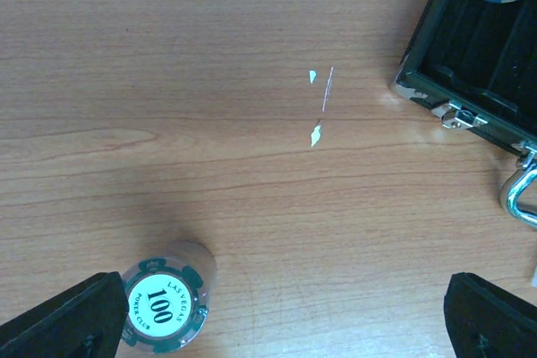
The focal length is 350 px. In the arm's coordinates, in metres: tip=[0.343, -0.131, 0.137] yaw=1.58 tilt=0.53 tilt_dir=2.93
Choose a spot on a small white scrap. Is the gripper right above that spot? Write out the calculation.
Small white scrap: pixel (315, 137)
Going straight down, the gripper lands at: (260, 239)
Offset right in the image ~ 0.035 m
Offset up in the image ~ 0.065 m
Image right, in the arm's axes = (cos(yaw), sin(yaw)) = (cos(1.58), sin(1.58)) = (-0.009, 1.000)
Image up, in the arm's axes = (-sin(yaw), cos(yaw)) = (-1.000, -0.009)
Move = offset right * image right + offset up * image up = 0.035 * (-0.009, 1.000) + 0.065 * (-1.000, -0.009) = (-0.065, 0.034) m
Goal = tip + move = (0.343, -0.131) + (-0.065, 0.034) = (0.278, -0.097) m
Distance to move = sqrt((-0.065)**2 + 0.034**2) = 0.073 m
Lined up (within 0.02 m)? 0.073 >= 0.02, so no
